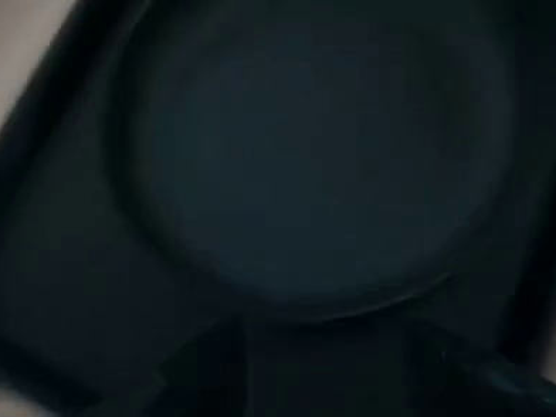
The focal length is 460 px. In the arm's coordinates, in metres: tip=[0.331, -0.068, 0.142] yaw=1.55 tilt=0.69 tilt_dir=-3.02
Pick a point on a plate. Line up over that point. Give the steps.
Plate: at (317, 156)
Spot straight below the gripper: (343, 383)
Gap right in the picture ≈ -0.011 m
Gap up in the picture ≈ 0.136 m
Picture right, in the arm's axes = (cos(yaw), sin(yaw)) = (cos(1.55), sin(1.55)) = (0.021, 1.000)
Picture up, in the arm's axes = (-sin(yaw), cos(yaw)) = (-1.000, 0.021)
Move = gap right × picture right + gap up × picture up = -0.011 × (0.021, 1.000) + 0.136 × (-1.000, 0.021) = (-0.136, -0.008) m
Goal = tip + move = (0.331, -0.068) + (-0.136, -0.008) = (0.195, -0.076) m
Length of the move = √((-0.136)² + (-0.008)²) = 0.136 m
Lined up before moving (within 0.02 m)? 0.136 ≥ 0.02, so no
